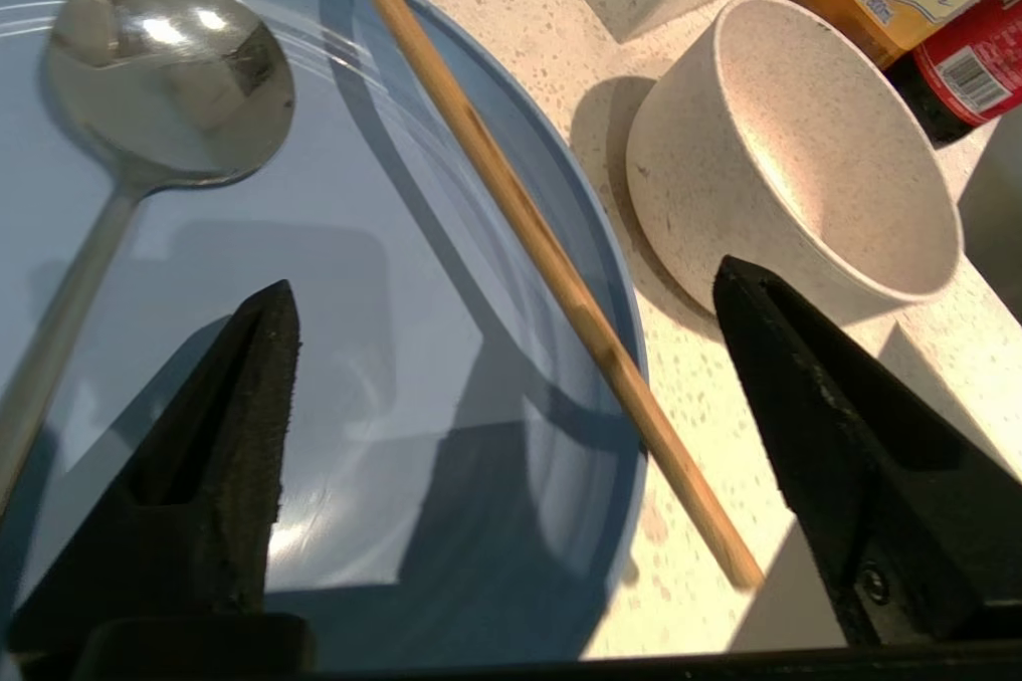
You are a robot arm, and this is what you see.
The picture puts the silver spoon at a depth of 15 cm.
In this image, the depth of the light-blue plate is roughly 15 cm.
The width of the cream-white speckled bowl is 10 cm.
